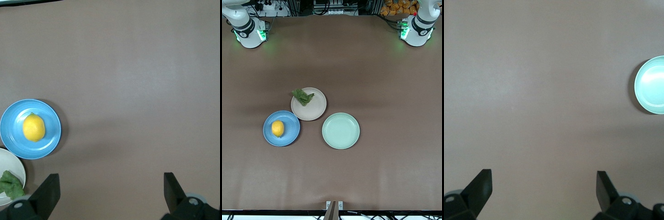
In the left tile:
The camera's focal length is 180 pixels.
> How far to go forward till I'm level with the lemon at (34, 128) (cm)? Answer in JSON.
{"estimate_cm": 36.8}
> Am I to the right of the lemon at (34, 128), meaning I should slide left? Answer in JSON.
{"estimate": true}
